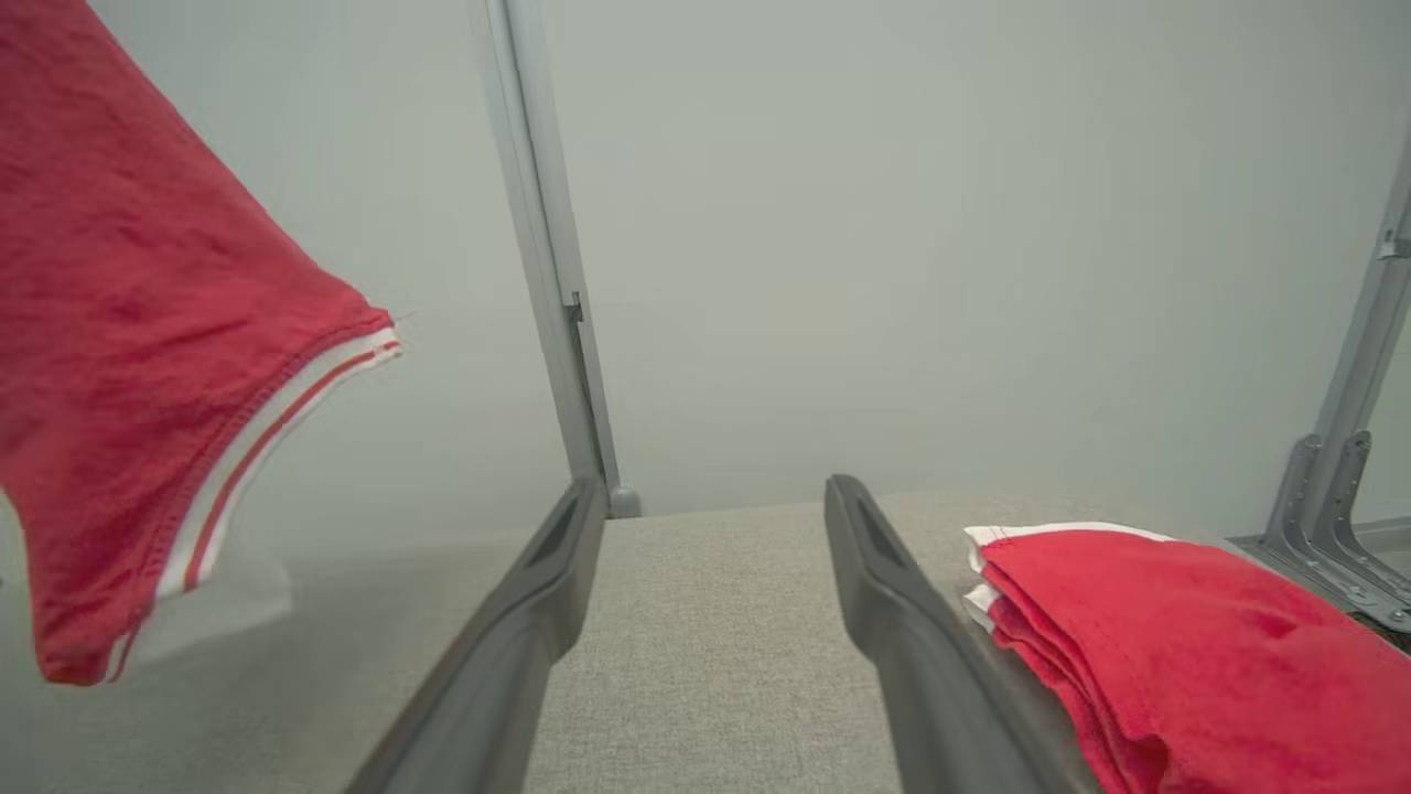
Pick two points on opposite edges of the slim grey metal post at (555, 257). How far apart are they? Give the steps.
Real span ≈ 6.6 cm
Opposite edges: (523, 264), (579, 252)
Span in the image = sqrt((579 - 523)^2 + (264 - 252)^2) = 57 px
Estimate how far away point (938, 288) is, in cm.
62.9
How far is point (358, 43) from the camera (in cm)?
53.5
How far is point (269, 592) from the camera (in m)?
0.356
